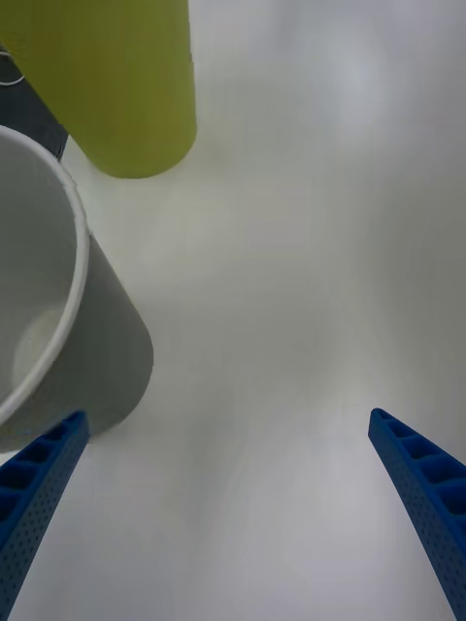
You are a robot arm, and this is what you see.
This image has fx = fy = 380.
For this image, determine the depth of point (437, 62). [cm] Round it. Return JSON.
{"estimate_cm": 52}
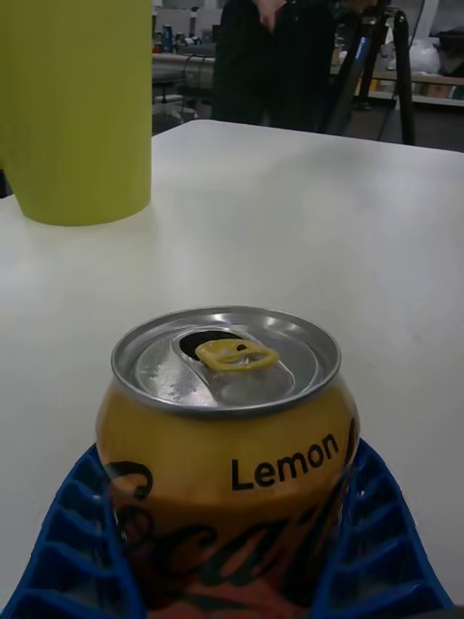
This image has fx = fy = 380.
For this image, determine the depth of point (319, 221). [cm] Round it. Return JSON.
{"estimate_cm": 46}
